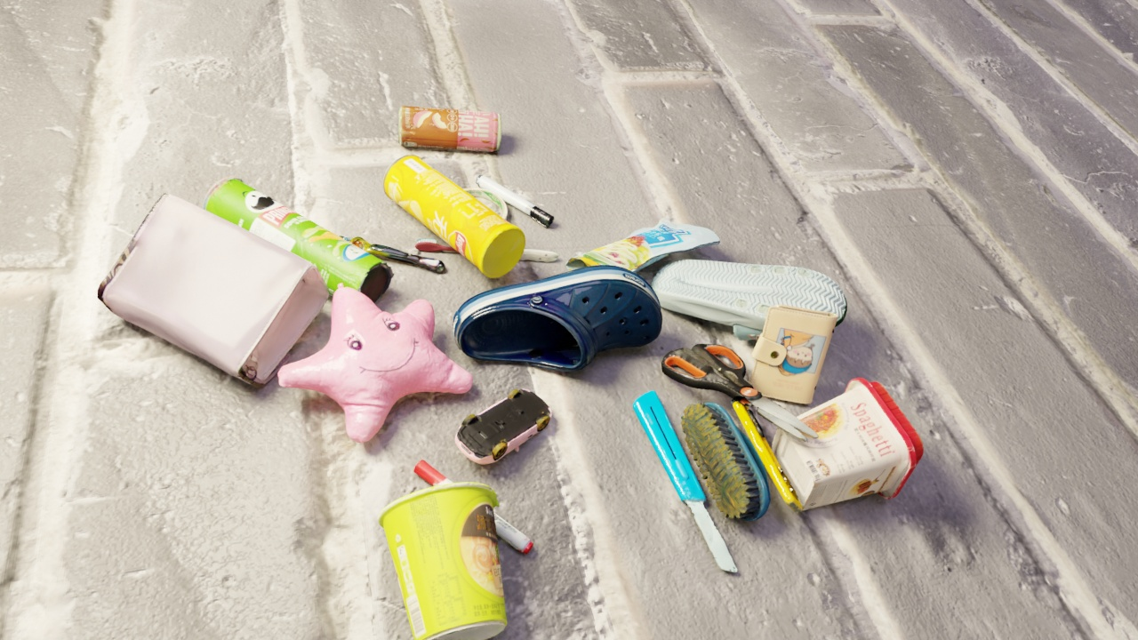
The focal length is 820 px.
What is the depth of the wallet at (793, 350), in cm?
96.8
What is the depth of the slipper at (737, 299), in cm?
104.0
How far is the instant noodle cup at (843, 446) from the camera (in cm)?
89.0
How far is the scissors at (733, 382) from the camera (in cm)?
92.3
